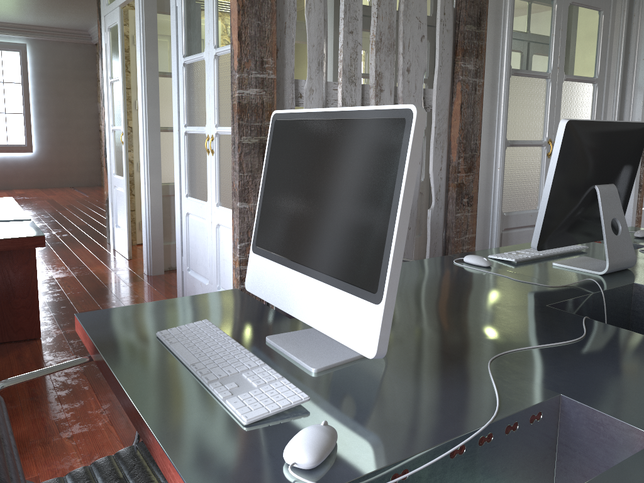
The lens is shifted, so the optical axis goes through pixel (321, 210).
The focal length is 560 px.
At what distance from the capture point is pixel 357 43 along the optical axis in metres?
2.59

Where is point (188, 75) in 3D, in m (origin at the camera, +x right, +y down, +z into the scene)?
(-0.84, -0.85, 3.49)

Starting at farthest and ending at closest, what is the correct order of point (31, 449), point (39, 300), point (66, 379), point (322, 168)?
point (39, 300) → point (66, 379) → point (31, 449) → point (322, 168)

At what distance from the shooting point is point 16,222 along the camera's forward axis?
2992mm

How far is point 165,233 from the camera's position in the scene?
4600 millimetres

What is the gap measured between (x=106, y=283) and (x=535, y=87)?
3310 mm

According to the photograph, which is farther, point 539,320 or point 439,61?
point 439,61

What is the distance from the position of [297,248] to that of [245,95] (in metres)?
1.29

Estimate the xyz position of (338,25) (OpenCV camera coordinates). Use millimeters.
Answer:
(125, -1388, 4180)

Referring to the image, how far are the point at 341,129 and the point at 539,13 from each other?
2771 millimetres

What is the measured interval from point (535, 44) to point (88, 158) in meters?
9.82

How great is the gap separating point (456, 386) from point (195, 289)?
2.83 metres

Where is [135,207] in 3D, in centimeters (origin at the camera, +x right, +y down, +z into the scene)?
(-187, -3, 558)

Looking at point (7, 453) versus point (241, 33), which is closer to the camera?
point (7, 453)

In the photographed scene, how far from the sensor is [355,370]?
104 cm

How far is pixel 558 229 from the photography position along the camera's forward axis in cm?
176

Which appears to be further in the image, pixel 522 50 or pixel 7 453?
pixel 522 50

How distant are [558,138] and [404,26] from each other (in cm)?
130

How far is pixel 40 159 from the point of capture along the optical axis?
10660 mm

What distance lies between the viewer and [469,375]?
3.35 ft

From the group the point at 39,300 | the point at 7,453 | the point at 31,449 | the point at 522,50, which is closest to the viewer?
the point at 7,453

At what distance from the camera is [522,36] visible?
3.24 m

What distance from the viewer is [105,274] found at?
449 centimetres
